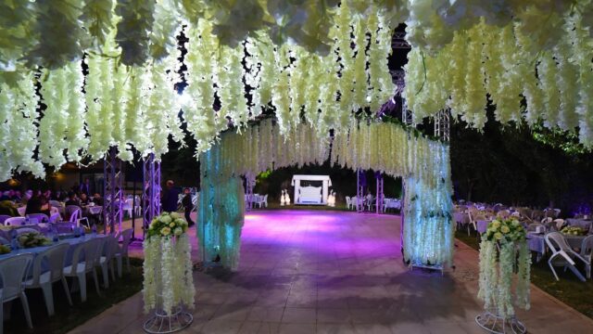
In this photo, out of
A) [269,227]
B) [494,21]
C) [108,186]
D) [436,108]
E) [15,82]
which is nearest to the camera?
[494,21]

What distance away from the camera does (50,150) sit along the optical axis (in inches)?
96.9

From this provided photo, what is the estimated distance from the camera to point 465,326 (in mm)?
5031

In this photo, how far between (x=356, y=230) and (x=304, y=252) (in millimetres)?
4886

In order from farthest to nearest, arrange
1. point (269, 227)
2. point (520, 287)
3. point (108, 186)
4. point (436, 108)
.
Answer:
point (269, 227), point (108, 186), point (520, 287), point (436, 108)

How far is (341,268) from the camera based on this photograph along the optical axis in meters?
8.29

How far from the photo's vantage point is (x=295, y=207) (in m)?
26.0

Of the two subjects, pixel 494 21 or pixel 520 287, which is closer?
pixel 494 21

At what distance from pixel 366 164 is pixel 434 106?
524cm

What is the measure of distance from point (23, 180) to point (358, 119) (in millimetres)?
24965

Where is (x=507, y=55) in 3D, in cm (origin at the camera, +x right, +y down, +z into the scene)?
(112, -60, 214)

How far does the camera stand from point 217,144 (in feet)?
25.2

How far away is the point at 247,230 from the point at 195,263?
5924 mm

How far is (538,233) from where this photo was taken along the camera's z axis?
29.5 feet

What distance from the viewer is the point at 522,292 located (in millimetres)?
4809

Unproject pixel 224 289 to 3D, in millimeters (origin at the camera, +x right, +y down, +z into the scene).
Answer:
(-1181, 2020, 6590)

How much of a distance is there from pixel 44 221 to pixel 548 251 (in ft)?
43.0

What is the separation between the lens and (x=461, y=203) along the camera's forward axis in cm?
1894

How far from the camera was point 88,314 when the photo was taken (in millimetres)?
5379

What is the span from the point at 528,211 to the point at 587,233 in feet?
22.5

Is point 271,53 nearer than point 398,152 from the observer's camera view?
Yes

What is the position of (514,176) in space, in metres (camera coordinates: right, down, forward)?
(10.49, 0.47, 19.25)
